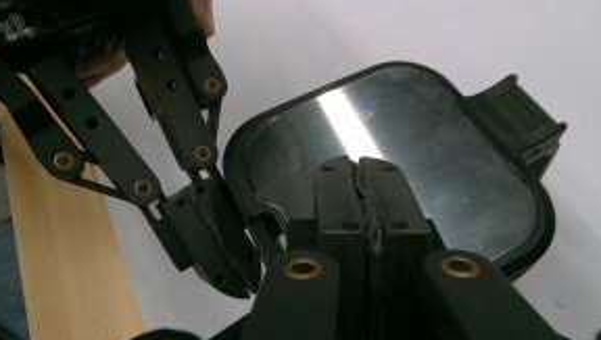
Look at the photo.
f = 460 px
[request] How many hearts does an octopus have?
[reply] An octopus has three hearts.
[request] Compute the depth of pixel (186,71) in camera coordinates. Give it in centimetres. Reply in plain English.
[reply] Looks like 14.5 centimetres.
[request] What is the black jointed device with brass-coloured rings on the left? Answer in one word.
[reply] Gripper
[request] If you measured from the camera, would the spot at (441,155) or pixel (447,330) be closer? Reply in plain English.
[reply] Pixel (447,330), by the look of it.
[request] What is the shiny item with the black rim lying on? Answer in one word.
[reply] Table
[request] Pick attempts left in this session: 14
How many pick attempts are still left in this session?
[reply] There are 14 pick attempts left in this session.
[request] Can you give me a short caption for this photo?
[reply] Black robotic fingers reach around a glossy, rounded item with a black rim on a white surface.
